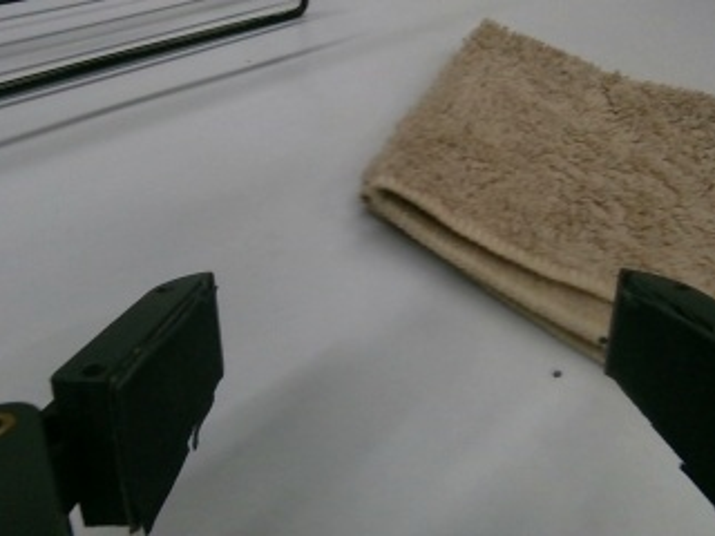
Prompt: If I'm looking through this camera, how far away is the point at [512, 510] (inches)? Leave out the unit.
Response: 4.9

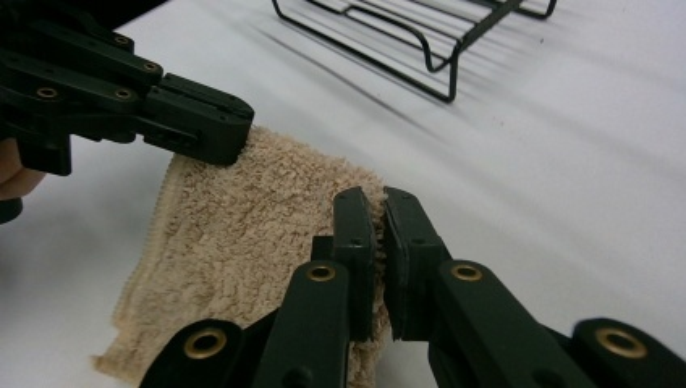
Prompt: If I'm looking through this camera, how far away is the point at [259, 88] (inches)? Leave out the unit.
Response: 10.9

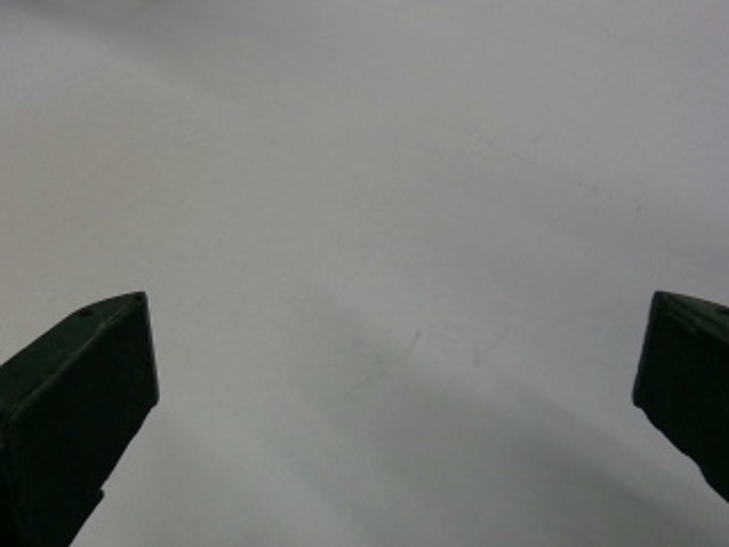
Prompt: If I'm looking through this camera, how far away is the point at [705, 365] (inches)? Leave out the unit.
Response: 3.0

